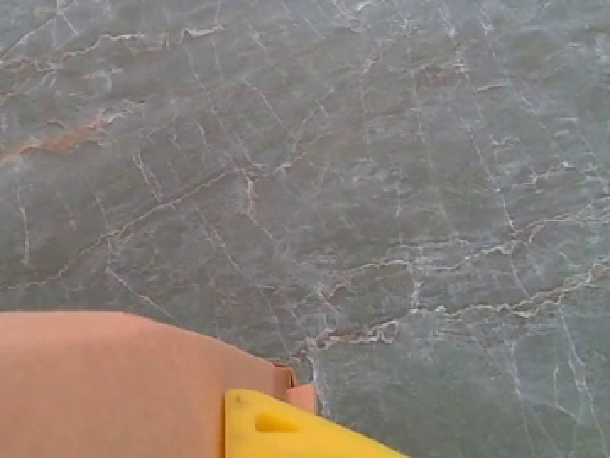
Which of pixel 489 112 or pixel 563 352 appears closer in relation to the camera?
pixel 563 352

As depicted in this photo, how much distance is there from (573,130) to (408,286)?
7.4 cm

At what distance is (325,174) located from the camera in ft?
0.722

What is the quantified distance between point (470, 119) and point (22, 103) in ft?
0.543

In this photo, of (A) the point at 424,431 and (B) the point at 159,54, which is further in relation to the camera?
(B) the point at 159,54

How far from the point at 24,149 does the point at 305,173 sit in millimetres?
106

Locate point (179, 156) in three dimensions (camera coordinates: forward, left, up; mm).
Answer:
(228, 44, 26)

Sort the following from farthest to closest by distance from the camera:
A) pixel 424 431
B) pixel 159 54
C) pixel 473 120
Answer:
pixel 159 54 → pixel 473 120 → pixel 424 431

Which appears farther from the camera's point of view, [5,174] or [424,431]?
[5,174]

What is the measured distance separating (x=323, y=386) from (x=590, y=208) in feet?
0.314

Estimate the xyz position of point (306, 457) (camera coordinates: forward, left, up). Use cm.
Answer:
(7.4, 0.0, -2.5)

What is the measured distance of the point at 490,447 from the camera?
18.5 centimetres

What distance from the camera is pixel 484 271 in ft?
0.667

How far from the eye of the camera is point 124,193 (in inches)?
8.81

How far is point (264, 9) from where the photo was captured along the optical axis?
0.250m

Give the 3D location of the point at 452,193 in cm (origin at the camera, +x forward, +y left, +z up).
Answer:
(21.4, -4.5, 1.2)

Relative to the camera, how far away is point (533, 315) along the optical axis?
0.197 metres

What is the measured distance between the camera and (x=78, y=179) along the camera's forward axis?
0.747 ft

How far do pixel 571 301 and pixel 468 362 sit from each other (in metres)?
0.034

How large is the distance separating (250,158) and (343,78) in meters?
0.044

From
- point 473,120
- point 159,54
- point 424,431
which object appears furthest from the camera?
point 159,54

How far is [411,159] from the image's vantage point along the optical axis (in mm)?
219

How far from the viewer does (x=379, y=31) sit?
9.49 inches
